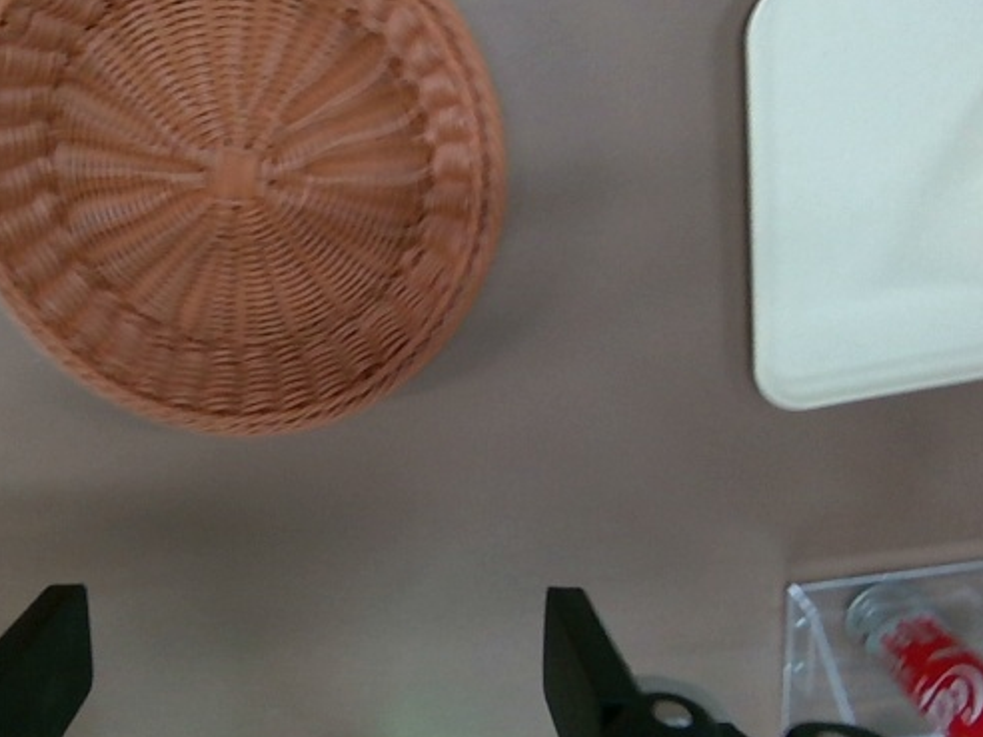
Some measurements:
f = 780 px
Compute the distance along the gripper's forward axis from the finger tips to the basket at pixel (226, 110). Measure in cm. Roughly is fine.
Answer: 30
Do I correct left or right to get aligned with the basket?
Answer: left
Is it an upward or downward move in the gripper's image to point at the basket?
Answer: up
